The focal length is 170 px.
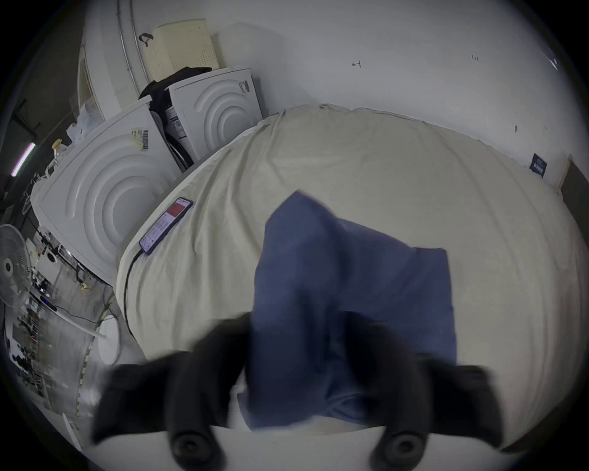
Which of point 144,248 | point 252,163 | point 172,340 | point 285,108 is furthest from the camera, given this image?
point 285,108

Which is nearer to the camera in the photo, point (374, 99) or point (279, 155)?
point (279, 155)

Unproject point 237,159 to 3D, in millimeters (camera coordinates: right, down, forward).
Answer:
(-155, -206, 427)

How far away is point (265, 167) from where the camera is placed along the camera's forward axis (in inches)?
14.97

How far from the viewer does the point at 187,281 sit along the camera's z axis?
0.735ft

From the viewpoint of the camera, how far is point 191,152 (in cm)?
65.6

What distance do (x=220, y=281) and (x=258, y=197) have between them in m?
0.170

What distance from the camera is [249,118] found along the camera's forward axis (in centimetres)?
86.9

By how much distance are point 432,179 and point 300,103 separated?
0.993 m

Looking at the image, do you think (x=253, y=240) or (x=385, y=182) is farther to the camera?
(x=385, y=182)

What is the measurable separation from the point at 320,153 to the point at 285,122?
0.356 metres

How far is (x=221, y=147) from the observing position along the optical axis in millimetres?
540

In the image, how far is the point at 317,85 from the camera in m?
0.764

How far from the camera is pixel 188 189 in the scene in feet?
1.290

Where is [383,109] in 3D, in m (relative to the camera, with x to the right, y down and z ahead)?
(0.483, -0.690, 0.709)

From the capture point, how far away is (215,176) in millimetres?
402

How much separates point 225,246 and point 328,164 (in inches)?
10.37

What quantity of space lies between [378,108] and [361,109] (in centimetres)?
15.7

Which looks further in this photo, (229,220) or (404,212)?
(229,220)

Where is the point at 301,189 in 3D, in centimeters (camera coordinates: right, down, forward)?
(1.1, -8.4, 31.0)

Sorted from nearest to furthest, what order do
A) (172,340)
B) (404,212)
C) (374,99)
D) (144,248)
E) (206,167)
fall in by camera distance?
(172,340) → (404,212) → (144,248) → (206,167) → (374,99)

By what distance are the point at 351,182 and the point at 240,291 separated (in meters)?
0.258

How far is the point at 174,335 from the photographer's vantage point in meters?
0.176
